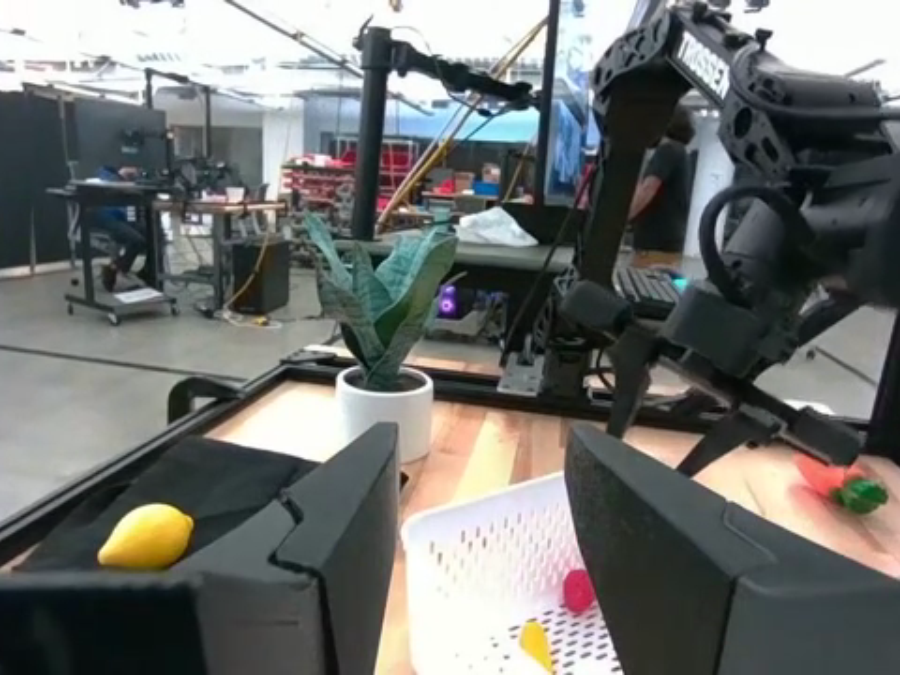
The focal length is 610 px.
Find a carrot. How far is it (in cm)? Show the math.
Position in the image: (839, 484)
Endpoints: (794, 457), (880, 503)
Apparent span = √((880 − 794)² + (503 − 457)²) = 98 px
Actual span ≈ 9.3 cm
Distance = focal length × actual span ÷ apparent span = 610 × 9.3 ÷ 98 = 57.9 cm
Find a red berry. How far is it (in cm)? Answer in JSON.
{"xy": [570, 589], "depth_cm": 40.8}
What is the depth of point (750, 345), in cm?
34.2
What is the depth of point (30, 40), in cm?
490.2
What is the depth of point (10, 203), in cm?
472.6
